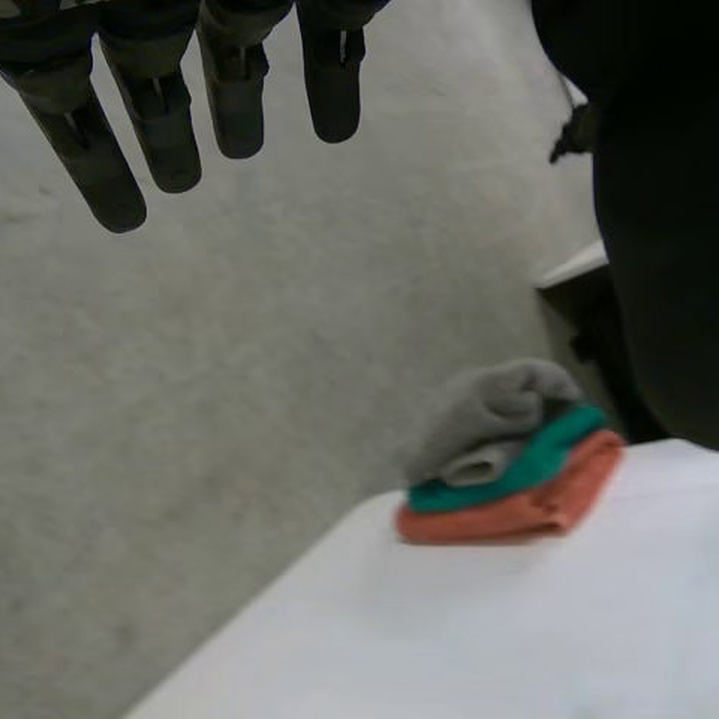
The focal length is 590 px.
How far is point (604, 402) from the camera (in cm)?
179.9
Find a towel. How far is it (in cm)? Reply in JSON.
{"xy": [545, 453], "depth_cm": 58.6}
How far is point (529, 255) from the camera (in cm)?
174.2
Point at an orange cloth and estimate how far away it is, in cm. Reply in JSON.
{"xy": [554, 505], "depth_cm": 58.4}
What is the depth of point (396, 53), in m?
1.468
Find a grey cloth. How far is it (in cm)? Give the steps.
Location: (486, 412)
Edge pixels: (417, 483), (543, 361)
Size in the image = √((543 − 417)² + (483 − 361)²) = 175 px
True size ≈ 19.2 cm
Distance from the camera = focal length × true size / size in the image = 590 × 19.2 / 175 = 64.7 cm
